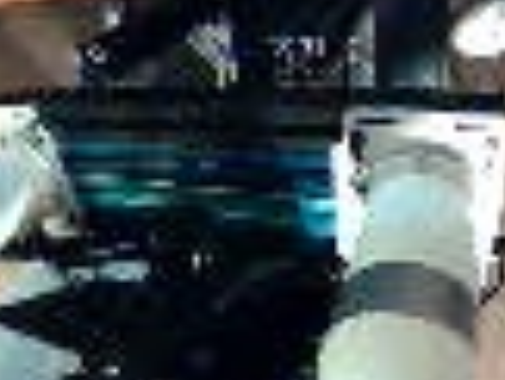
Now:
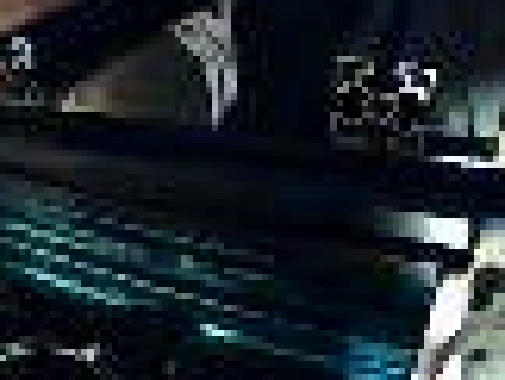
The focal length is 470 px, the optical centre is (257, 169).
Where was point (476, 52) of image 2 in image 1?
[407, 34]
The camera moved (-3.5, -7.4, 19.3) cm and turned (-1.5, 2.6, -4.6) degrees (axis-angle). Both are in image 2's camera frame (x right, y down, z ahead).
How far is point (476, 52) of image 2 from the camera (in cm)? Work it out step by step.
In image 1: (407, 34)
Lens distortion: too large to triangulate
Depth ~ 49.7 cm
